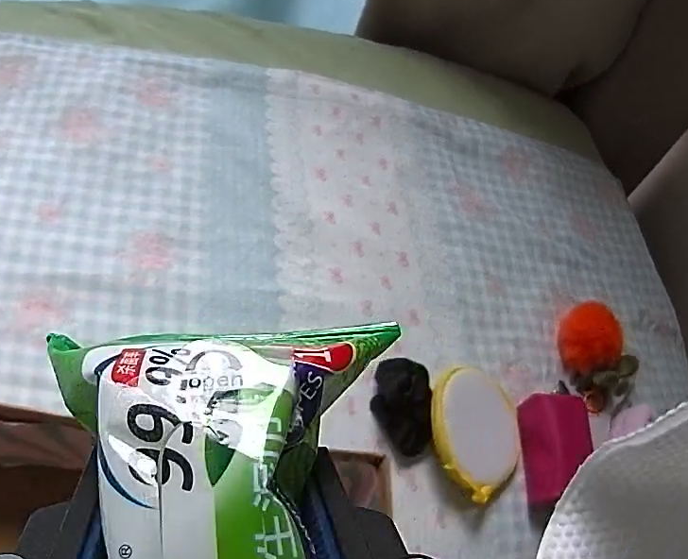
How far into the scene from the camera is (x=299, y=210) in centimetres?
56.0

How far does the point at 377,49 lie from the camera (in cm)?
76.9

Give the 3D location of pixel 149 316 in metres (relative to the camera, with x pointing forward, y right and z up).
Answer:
(0.453, -0.156, -0.030)

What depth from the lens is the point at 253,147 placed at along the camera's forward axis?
584mm

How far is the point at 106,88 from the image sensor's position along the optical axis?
0.558 metres

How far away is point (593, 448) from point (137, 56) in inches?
24.72

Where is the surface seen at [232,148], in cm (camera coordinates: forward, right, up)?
(57.4, -10.9, 13.4)

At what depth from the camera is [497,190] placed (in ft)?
2.238

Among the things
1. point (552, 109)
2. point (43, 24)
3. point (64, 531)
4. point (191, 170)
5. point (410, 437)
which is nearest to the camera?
point (64, 531)

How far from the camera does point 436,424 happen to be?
1.491ft

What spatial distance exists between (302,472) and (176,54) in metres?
0.629

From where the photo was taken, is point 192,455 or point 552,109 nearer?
point 192,455

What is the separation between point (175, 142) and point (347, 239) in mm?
196

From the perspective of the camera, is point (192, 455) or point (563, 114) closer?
point (192, 455)

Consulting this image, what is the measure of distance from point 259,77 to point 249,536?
62.9 centimetres

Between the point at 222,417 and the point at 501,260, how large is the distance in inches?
22.51

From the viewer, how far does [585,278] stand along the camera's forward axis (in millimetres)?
662

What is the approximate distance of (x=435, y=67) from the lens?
2.610 ft

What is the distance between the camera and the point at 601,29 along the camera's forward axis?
738 mm

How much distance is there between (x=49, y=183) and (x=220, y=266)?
0.180 meters

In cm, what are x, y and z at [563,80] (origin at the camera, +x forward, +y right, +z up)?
(84.9, 36.2, 31.3)

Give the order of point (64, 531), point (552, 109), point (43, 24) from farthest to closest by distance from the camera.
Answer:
point (552, 109) > point (43, 24) > point (64, 531)

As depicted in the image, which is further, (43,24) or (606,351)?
(43,24)
